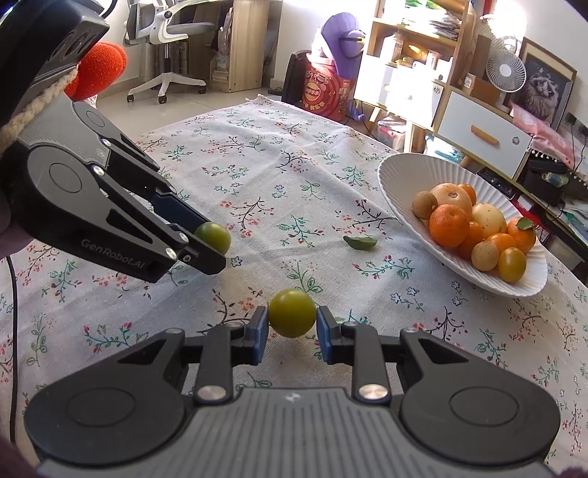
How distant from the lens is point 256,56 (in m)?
1.502

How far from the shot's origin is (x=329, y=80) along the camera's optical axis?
3.734 feet

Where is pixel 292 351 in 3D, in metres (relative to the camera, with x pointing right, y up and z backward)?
(0.001, -0.063, -0.161)

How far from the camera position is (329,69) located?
1.103 m

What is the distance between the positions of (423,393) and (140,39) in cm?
189.5

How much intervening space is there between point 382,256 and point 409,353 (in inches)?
6.50

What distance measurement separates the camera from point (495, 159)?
2.566 feet

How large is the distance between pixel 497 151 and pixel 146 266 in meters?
1.127

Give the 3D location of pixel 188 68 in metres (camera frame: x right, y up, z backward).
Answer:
(-0.812, 1.425, -1.696)

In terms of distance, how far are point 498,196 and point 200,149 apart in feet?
1.274

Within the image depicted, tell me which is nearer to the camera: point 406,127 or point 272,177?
point 272,177

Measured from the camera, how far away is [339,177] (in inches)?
12.36

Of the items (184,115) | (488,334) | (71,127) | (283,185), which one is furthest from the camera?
(184,115)

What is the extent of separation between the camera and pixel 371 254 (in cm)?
23.2

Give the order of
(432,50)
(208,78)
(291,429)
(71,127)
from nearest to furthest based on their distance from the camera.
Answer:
(291,429) < (71,127) < (432,50) < (208,78)

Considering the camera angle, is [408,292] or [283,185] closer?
[408,292]

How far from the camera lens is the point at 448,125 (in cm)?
85.9

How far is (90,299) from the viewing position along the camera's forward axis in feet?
0.528

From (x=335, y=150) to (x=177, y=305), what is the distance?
28.7cm

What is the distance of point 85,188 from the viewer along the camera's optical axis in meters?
0.088

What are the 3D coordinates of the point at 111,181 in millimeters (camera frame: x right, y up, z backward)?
(-88, 34, -110)

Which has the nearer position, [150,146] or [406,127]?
[150,146]

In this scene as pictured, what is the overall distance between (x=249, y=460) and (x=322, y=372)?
0.122 metres
